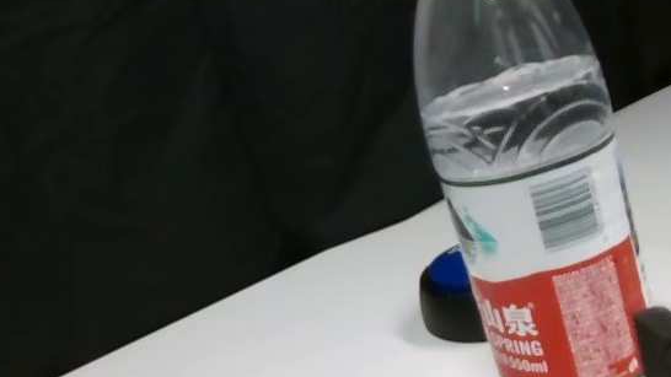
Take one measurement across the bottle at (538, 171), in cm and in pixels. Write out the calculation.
True size ≈ 5.9 cm
Endpoints: (444, 190), (615, 156)
Size in the image = √((615 - 444)² + (190 - 156)²) = 174 px
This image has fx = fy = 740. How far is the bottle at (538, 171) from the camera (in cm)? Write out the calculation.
Distance from the camera = focal length · true size / size in the image = 740 · 5.9 / 174 = 25.1 cm
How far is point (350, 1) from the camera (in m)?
0.606
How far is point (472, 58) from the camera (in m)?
0.247
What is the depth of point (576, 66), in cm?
24.5
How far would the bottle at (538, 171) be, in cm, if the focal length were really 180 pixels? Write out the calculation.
Distance from the camera = focal length · true size / size in the image = 180 · 5.9 / 174 = 6.1 cm
